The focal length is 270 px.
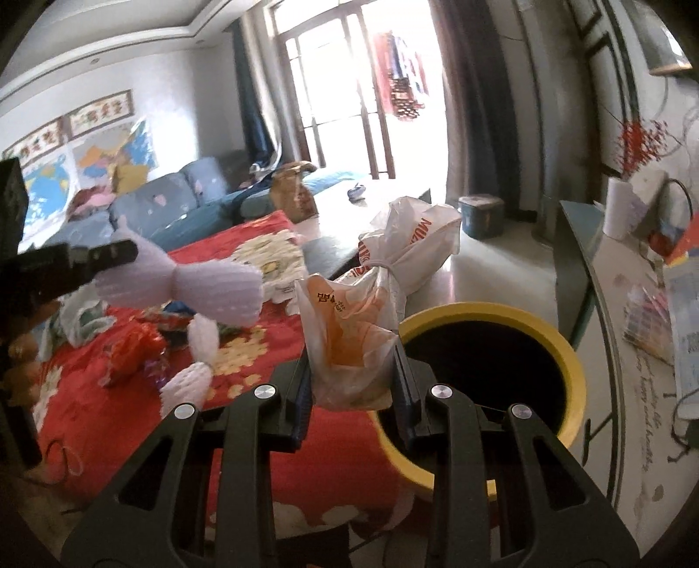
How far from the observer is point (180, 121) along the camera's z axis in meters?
2.404

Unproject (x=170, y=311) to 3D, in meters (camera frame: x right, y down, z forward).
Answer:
(-0.244, 0.045, 0.308)

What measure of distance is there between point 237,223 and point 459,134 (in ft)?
6.386

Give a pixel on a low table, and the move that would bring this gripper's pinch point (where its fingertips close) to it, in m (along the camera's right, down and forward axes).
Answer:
(376, 197), offset (0.138, -0.453, 1.213)

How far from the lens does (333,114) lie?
244.3 centimetres

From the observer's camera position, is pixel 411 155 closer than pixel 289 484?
No

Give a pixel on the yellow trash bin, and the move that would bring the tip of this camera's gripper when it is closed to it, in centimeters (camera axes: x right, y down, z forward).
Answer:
(564, 350), offset (26.4, 5.2, 11.6)

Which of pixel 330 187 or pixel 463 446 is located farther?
pixel 330 187

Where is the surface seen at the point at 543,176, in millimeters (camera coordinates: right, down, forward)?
(1246, -655, 1309)

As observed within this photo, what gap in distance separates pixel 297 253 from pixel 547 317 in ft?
3.566

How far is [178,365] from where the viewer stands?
0.271m

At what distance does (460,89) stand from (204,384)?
2.063m

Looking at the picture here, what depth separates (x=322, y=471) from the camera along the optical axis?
149 millimetres

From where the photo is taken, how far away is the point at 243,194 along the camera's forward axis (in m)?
2.218

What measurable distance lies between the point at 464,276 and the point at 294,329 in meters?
1.257

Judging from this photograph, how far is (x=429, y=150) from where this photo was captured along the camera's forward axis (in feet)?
8.242

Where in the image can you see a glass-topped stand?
(581, 245)

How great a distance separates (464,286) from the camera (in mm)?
1284

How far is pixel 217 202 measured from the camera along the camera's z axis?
233.1 cm

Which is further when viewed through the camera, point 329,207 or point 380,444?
point 329,207
